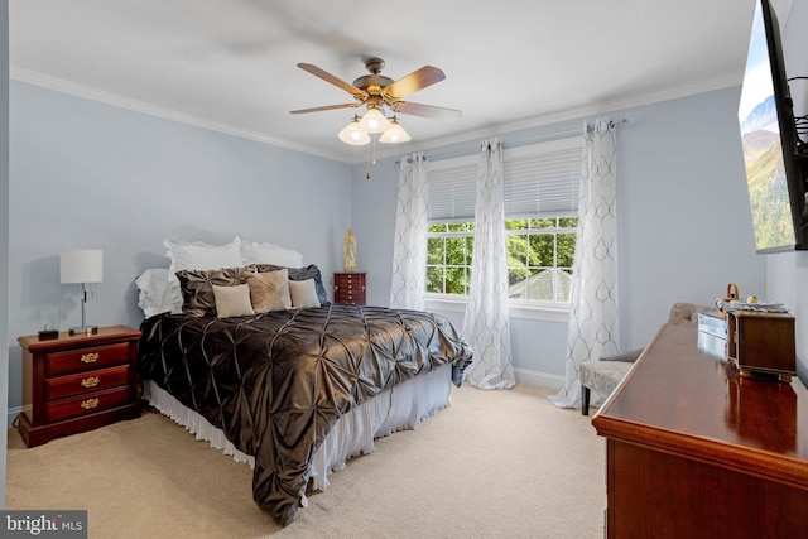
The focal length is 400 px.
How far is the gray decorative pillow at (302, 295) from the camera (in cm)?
362.5
